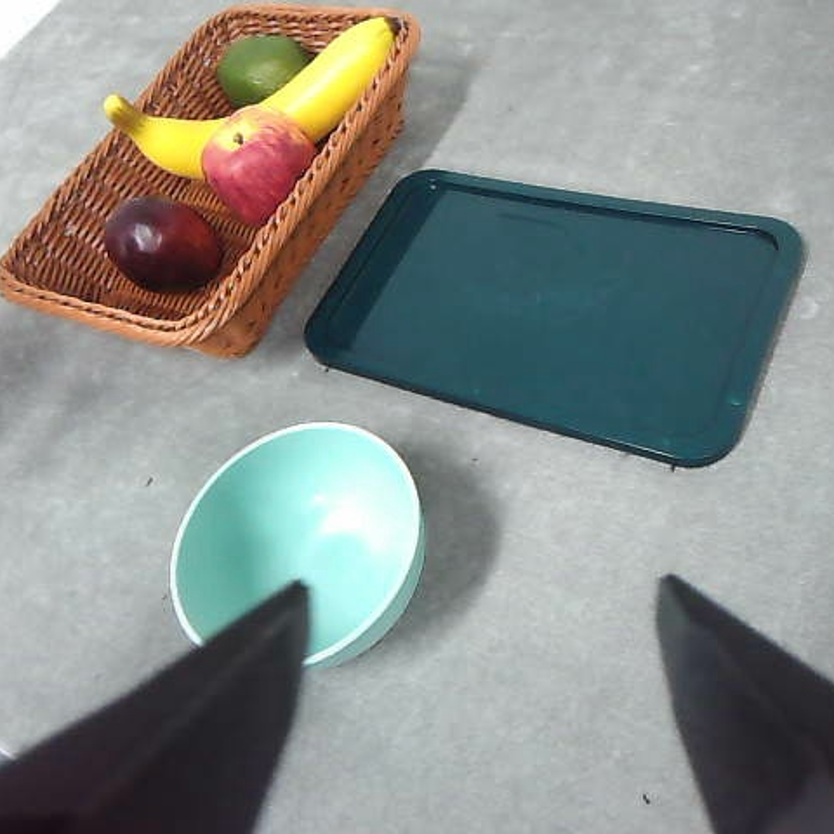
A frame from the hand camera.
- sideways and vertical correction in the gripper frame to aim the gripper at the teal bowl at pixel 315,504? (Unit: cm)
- 8.8 centimeters to the left and 12.1 centimeters down
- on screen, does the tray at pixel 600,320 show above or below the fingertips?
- Above
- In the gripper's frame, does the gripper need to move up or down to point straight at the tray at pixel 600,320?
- Down
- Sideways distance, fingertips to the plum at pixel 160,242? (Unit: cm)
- 19.8 centimeters to the left
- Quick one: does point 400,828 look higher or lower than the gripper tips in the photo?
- Lower
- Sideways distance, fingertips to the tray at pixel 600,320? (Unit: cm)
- 6.7 centimeters to the right
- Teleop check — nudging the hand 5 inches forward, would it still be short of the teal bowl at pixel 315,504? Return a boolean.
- True
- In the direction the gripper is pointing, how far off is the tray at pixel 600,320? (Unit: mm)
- 328 millimeters
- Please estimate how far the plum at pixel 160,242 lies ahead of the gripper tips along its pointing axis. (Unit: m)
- 0.388 meters
